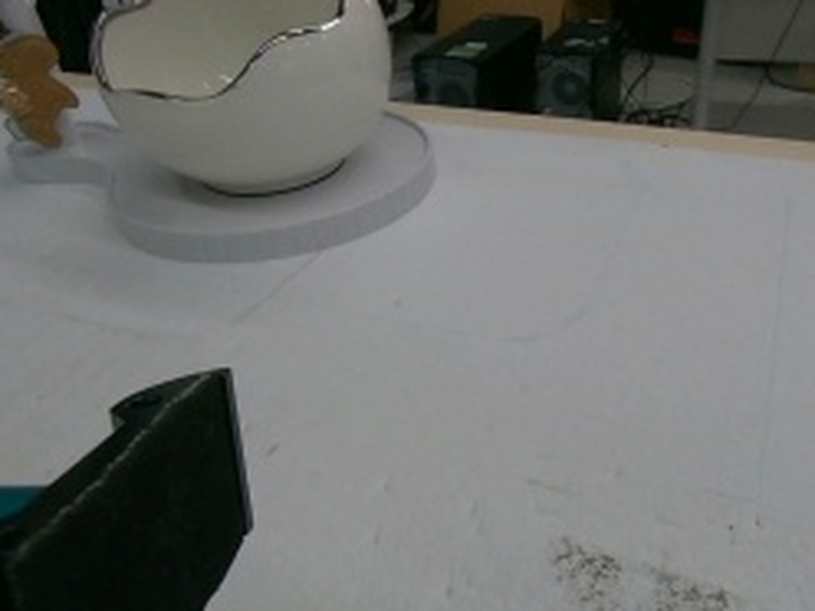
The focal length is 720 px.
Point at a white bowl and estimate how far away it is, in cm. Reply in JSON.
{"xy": [228, 24], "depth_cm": 37.2}
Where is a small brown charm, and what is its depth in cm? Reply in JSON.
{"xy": [34, 96], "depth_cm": 38.1}
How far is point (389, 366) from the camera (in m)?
0.262
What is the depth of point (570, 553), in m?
0.195
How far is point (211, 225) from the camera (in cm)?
32.5
